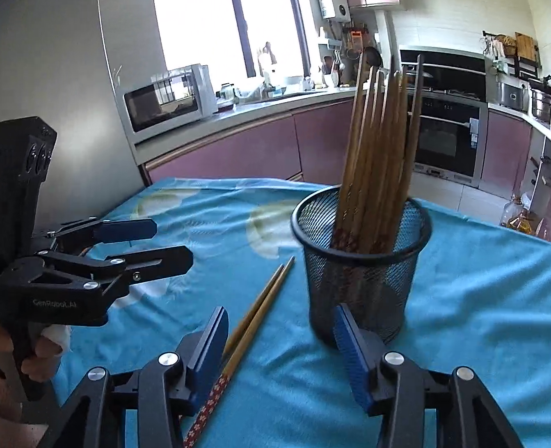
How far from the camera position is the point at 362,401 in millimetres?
62

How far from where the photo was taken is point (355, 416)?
0.394 feet

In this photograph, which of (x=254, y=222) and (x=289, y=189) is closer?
(x=254, y=222)

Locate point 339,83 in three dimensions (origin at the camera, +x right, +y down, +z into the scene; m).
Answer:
(0.578, -1.317, 2.039)

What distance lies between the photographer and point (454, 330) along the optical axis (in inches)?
5.98

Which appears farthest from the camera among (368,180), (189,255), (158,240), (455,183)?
(455,183)

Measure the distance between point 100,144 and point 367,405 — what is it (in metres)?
0.672

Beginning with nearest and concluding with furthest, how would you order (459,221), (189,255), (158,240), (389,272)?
(389,272), (189,255), (459,221), (158,240)

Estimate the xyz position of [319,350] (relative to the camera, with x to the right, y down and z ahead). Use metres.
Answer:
(0.034, 0.095, 0.171)

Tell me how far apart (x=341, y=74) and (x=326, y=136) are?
1.233 meters

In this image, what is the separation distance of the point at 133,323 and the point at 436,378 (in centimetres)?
26.5

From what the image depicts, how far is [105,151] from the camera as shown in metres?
0.501

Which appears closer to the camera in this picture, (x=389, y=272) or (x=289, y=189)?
(x=389, y=272)

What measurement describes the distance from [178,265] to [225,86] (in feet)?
5.171

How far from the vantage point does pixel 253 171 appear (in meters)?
1.015

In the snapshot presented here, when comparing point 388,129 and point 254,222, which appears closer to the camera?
point 388,129

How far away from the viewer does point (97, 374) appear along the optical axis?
57 millimetres

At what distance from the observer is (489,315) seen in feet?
0.491

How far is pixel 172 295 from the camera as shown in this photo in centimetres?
24.9

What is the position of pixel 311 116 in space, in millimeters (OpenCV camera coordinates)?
(178, -550, 1193)

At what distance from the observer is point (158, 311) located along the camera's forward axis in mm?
231

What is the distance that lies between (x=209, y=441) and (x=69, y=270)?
13.9 centimetres

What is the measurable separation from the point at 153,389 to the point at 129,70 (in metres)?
1.382
